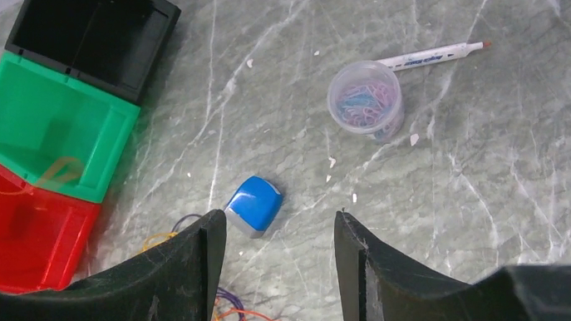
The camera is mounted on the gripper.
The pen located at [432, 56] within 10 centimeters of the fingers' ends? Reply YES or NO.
NO
